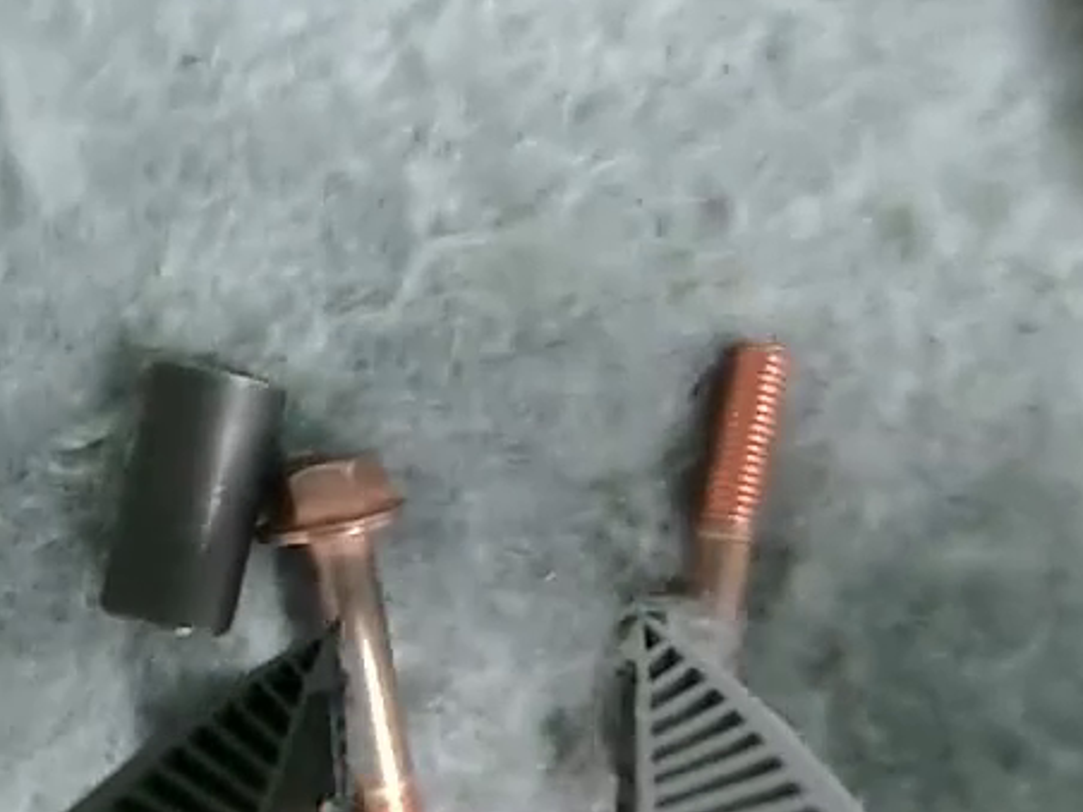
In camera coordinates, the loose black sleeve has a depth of 14cm.
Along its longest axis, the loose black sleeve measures 3cm.
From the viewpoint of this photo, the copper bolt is 14cm away.
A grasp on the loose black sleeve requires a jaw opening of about 2cm.
